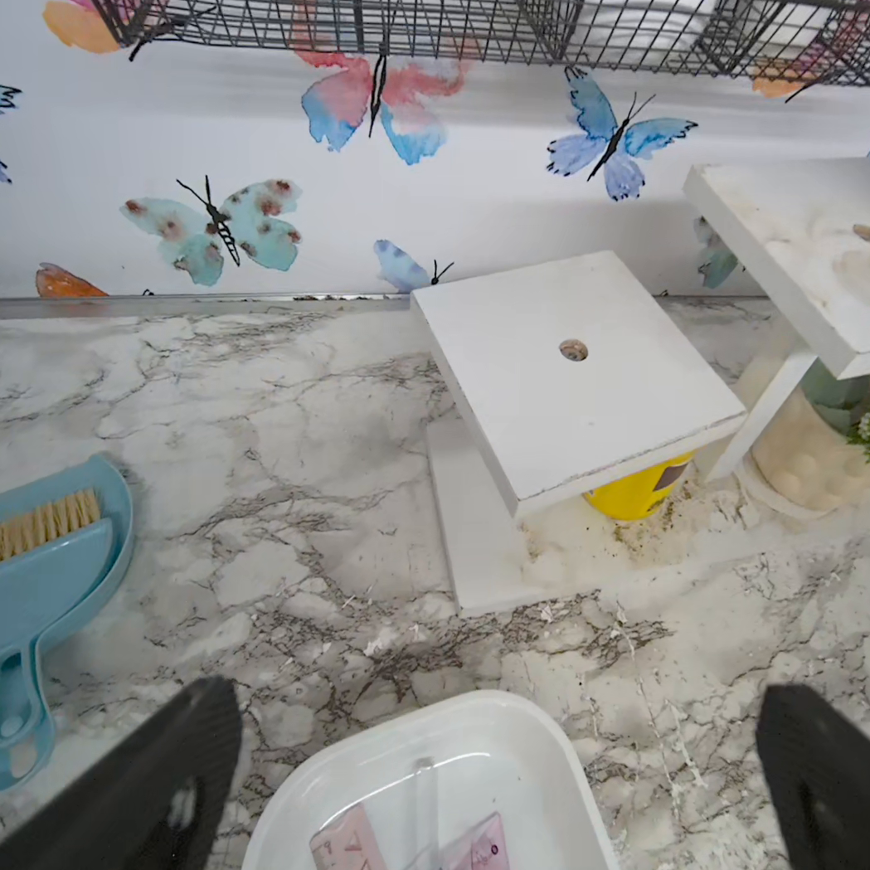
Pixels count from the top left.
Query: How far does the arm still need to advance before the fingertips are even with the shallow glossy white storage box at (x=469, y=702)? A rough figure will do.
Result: 13 centimetres
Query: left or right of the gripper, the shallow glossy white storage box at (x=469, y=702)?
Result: left
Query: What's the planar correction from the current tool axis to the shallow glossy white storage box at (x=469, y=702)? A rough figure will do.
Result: left by 1 centimetre, down by 18 centimetres
